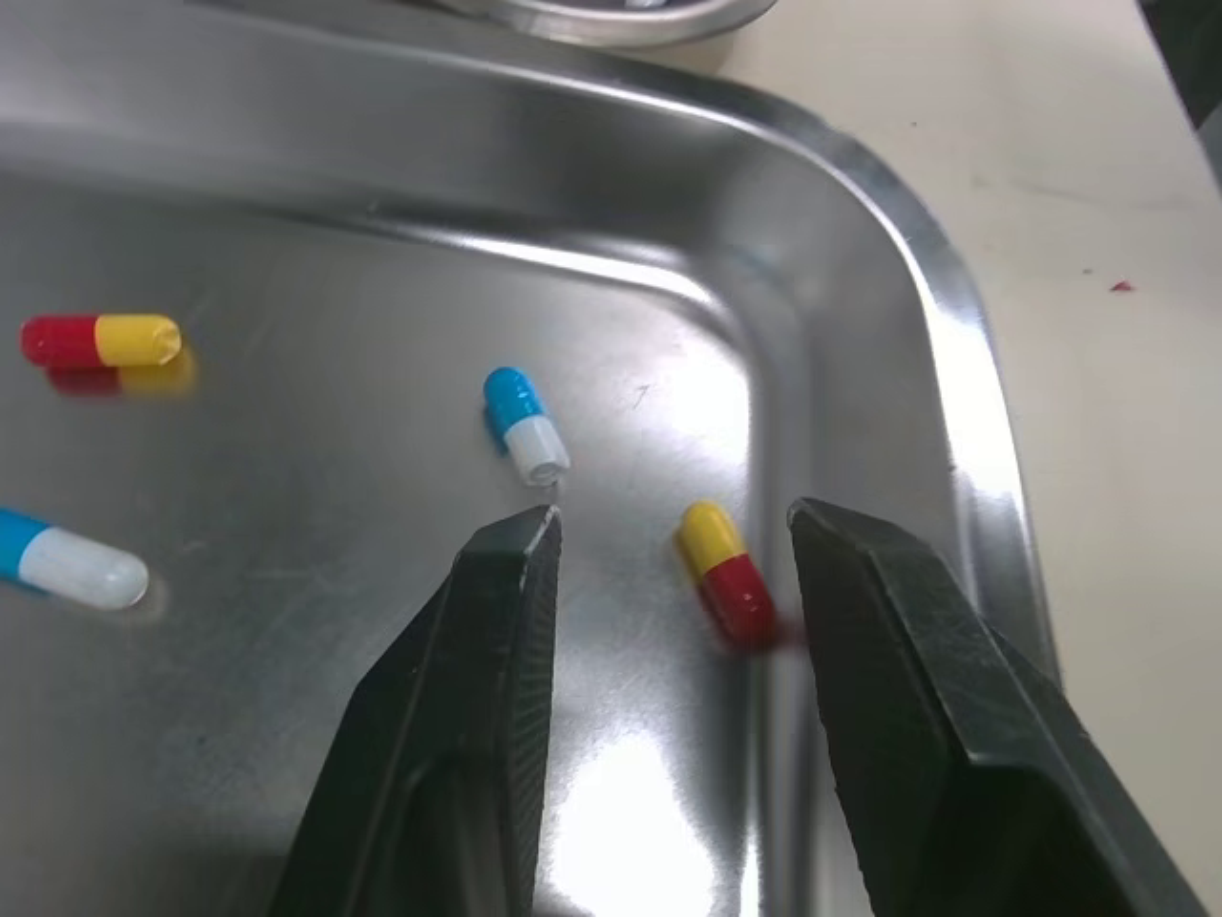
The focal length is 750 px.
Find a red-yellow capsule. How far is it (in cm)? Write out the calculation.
Pixel: (736, 597)
Edges: (691, 507), (762, 649)
Size in pixels = sqrt((762 - 691)^2 + (649 - 507)^2) = 159 px
Actual size: about 2.2 cm
Distance = focal length * actual size / size in pixels = 750 * 2.2 / 159 = 10.4 cm
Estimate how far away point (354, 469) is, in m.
0.11
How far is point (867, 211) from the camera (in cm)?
11.9
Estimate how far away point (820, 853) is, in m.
0.09
